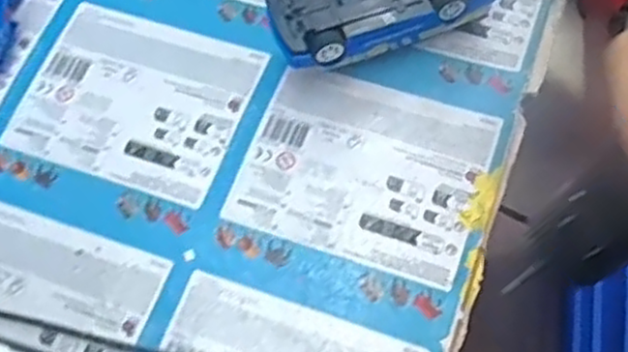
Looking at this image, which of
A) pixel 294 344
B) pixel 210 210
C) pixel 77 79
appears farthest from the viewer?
pixel 77 79

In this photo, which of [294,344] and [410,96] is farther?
[410,96]

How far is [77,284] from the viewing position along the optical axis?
40.1 centimetres

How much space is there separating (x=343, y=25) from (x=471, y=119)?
9.2 cm

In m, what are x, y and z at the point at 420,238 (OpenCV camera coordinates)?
(0.057, 0.034, 0.392)

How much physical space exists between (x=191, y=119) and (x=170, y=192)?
4.8cm

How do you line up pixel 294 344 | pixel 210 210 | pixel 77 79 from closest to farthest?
pixel 294 344, pixel 210 210, pixel 77 79

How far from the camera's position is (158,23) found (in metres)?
0.47

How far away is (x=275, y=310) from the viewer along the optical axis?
0.38m

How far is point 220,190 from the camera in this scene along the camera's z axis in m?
0.42

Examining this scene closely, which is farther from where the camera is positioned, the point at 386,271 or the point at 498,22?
the point at 498,22

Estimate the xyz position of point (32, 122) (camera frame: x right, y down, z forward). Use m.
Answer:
(-0.168, -0.032, 0.446)

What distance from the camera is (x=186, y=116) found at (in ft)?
1.44

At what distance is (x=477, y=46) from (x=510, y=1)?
0.04 m

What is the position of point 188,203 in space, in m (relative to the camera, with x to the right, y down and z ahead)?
(-0.070, 0.016, 0.413)

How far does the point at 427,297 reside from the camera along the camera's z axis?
1.242 ft

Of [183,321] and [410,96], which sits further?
[410,96]

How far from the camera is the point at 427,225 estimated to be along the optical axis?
39.5 cm

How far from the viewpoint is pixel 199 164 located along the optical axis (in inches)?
16.67

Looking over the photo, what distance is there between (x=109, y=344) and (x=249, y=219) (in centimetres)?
9.8

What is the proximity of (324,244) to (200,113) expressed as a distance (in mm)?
112

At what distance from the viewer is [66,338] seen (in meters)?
0.39

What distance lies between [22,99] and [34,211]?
0.08m
